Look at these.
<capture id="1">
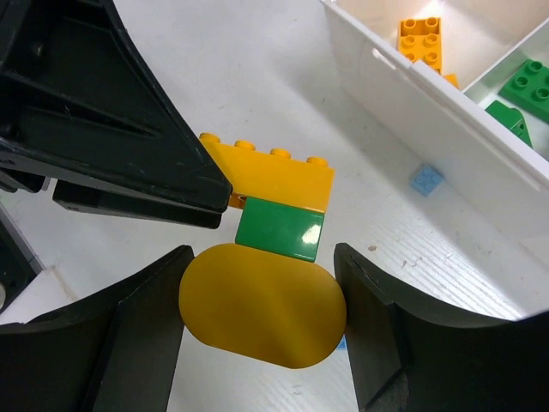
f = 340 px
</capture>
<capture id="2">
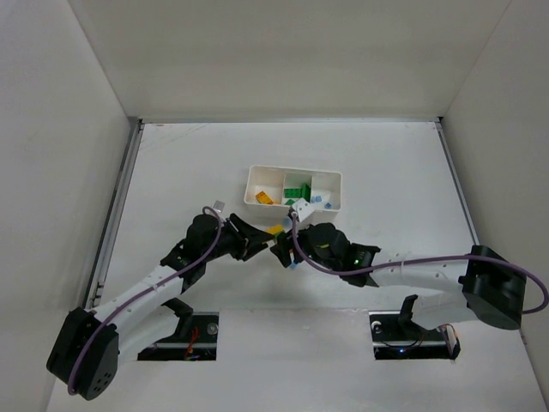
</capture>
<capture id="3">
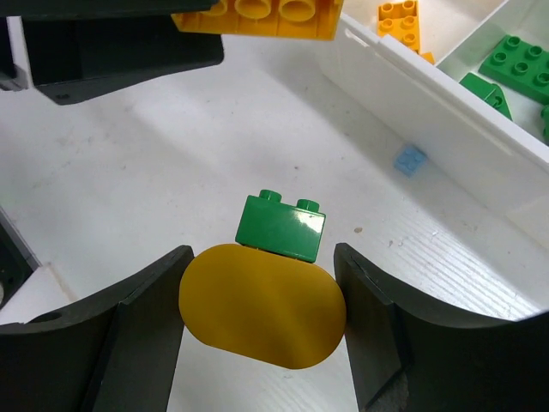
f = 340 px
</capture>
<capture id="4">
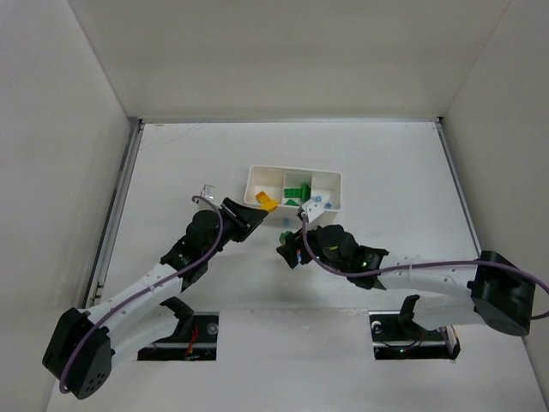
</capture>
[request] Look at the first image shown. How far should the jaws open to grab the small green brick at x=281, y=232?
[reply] About 0.7 inches
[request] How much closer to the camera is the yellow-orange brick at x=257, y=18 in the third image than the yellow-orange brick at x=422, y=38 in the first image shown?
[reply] 5.7 inches
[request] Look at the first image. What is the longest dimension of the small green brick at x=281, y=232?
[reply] About 1.2 inches
